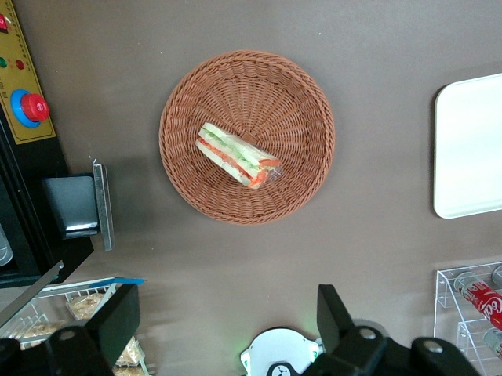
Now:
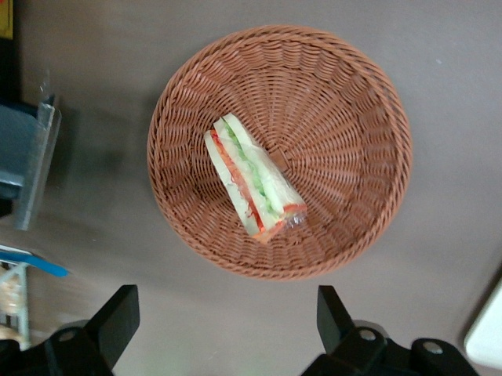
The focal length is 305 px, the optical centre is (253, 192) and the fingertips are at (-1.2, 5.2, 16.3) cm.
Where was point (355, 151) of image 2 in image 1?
[295, 111]
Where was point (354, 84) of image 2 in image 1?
[271, 71]
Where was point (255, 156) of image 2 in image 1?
[230, 140]
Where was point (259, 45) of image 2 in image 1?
[204, 74]
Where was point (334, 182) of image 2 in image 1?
[291, 137]
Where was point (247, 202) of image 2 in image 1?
[237, 169]
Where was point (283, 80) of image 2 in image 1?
[229, 87]
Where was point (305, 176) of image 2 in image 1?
[270, 141]
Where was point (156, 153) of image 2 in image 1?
[171, 167]
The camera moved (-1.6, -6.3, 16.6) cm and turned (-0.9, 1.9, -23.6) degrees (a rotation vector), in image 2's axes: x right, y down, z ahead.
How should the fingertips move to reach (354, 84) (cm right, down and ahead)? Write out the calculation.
Same point in image 1: (271, 71)
Lens distortion: small
Corrected for the turn = (271, 71) rotated by (0.9, -1.9, 23.6) degrees = (309, 81)
Disparity in x = 309 − 354 = -45 px
Pixels from centre = 309 − 253 = 56 px
Depth = (focal length × move right − pixels from centre × move ahead) ÷ disparity = (305 × (-1.6) − 56 × 16.6) ÷ (-45) = (-488 − 929.6) ÷ (-45) = -1417.6 ÷ (-45) = 31.5 cm
Right of the camera = (x − centre x) × depth ÷ focal length = (354 − 253) × 31.5 ÷ 305 = 10.4 cm
Down from the camera = (y − centre y) × depth ÷ focal length = (84 − 192) × 31.5 ÷ 305 = -11.2 cm
From the fingertips = (right, down, depth) − fingertips = (10.4, -11.2, 31.5) − (-1.2, 5.2, 16.3) = (11.6, -16.4, 15.2) cm
Between the fingers? no
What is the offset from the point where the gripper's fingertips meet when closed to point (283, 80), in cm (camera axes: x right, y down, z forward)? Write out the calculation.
Same point in image 1: (229, 87)
Lens distortion: small
Corrected for the turn = (229, 87) rotated by (0.9, -1.9, 23.6) degrees = (264, 79)
Disparity in x = 264 − 283 = -19 px
Pixels from centre = 264 − 253 = 11 px
Depth = (focal length × move right − pixels from centre × move ahead) ÷ disparity = (305 × (-1.6) − 11 × 16.6) ÷ (-19) = (-488 − 182.6) ÷ (-19) = -670.6 ÷ (-19) = 35.3 cm
Right of the camera = (x − centre x) × depth ÷ focal length = (283 − 253) × 35.3 ÷ 305 = 3.5 cm
Down from the camera = (y − centre y) × depth ÷ focal length = (80 − 192) × 35.3 ÷ 305 = -13.0 cm
From the fingertips = (right, down, depth) − fingertips = (3.5, -13.0, 35.3) − (-1.2, 5.2, 16.3) = (4.7, -18.2, 19.0) cm
Between the fingers? no
